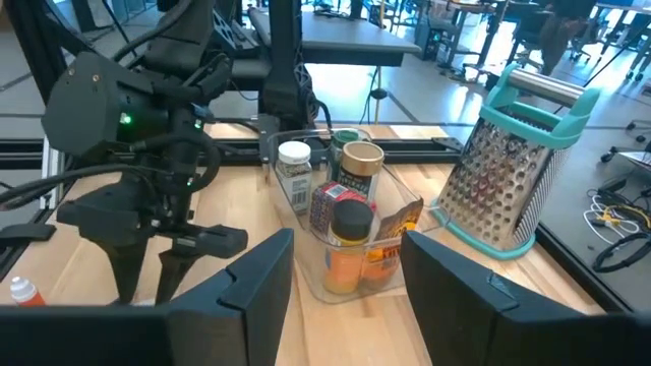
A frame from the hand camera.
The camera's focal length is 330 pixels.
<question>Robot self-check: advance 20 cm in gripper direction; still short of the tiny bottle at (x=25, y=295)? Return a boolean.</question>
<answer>false</answer>
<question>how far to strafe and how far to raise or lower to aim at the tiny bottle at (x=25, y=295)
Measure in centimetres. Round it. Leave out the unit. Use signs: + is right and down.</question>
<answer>(-31, 16)</answer>
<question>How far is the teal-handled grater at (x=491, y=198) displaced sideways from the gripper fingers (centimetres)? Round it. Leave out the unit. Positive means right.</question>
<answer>23</answer>
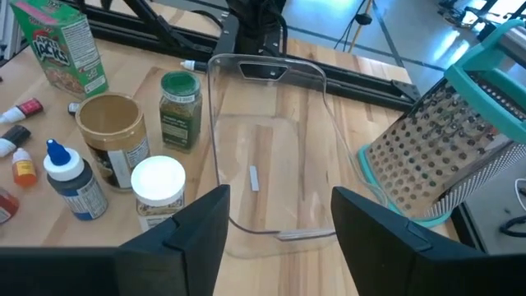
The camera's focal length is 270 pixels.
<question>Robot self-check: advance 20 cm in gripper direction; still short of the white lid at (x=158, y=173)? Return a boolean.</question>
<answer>false</answer>
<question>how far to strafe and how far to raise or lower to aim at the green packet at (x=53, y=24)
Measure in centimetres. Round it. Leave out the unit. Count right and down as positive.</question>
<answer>(-25, -8)</answer>
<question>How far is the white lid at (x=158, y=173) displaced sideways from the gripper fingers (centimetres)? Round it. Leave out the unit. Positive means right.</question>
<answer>-10</answer>
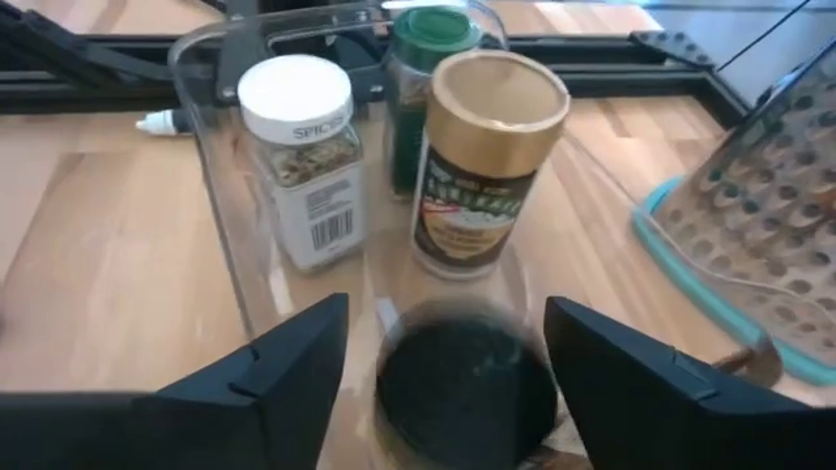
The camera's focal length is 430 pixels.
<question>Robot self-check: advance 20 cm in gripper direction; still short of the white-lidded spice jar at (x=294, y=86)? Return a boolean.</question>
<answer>false</answer>
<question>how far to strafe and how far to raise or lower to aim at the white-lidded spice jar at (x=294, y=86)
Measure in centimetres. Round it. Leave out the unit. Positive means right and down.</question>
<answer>(-6, -5)</answer>
